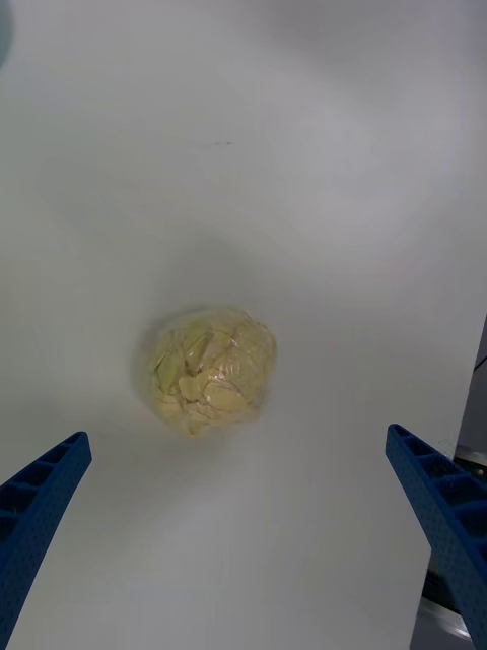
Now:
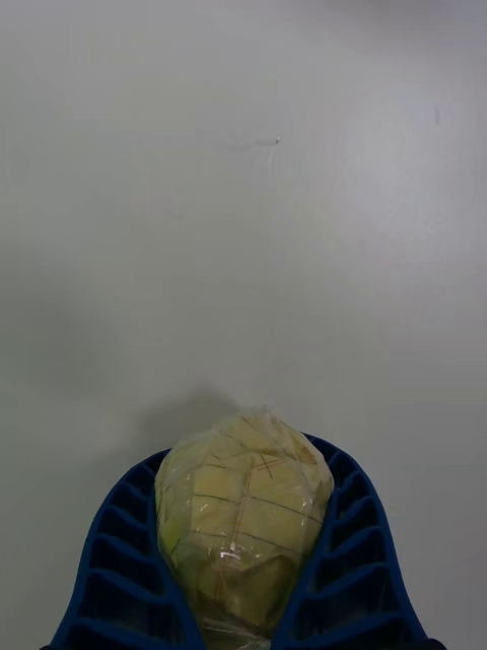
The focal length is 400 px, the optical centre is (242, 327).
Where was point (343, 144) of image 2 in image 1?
[280, 148]
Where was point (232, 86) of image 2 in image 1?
[206, 102]
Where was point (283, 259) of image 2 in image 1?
[234, 222]
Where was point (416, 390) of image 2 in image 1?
[315, 311]
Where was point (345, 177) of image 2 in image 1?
[280, 170]
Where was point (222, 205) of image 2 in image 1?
[196, 183]
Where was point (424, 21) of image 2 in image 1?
[344, 64]
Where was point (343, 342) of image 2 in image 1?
[270, 278]
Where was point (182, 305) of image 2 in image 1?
[167, 246]
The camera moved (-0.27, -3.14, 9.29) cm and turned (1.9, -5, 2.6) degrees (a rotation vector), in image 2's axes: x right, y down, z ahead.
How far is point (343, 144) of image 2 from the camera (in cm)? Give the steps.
In image 1: (280, 148)
Lens distortion: small
Without the rotation = (280, 148) rotated by (-1.9, 5, -2.6) degrees = (307, 159)
Disparity in x = 307 - 343 = -36 px
Pixels from centre = 307 - 242 = 65 px
Depth = (focal length × move right - pixels from centre × move ahead) / disparity = (400 × (-0.27) - 65 × 9.29) / (-36) = (-108 - 603.85) / (-36) = -711.85 / (-36) = 19.8 cm
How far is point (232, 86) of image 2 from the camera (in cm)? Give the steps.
In image 1: (206, 102)
Lens distortion: small
Without the rotation = (206, 102) rotated by (-1.9, 5, -2.6) degrees = (232, 121)
Disparity in y = 121 - 86 = 35 px
Pixels from centre = 121 - 327 = -206 px
Depth = (focal length × move down - pixels from centre × move ahead) / disparity = (400 × (-3.14) - (-206) × 9.29) / 35 = (-1256 - (-1913.74)) / 35 = 657.74 / 35 = 18.8 cm
